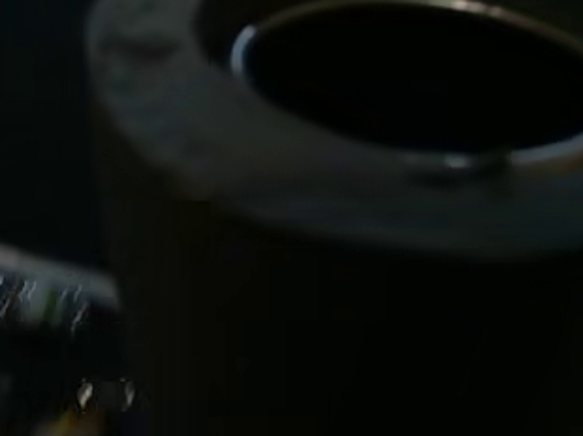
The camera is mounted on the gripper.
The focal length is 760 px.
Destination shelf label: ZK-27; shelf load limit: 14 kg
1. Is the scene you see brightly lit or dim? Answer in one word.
Dim
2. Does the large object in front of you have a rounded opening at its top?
Yes, it has a rounded opening at its top.
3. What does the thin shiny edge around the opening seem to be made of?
It seems to be made of metal.
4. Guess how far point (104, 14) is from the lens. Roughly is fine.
Around 7 cm
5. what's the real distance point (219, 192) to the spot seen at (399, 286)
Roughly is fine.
Around 2 cm
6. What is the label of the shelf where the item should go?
The destination shelf label is ZK-27.
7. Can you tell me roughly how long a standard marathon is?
A standard marathon is about 42.2 kilometres long.
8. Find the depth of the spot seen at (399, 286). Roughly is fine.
Around 7 cm
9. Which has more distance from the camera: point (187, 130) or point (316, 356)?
Point (316, 356)
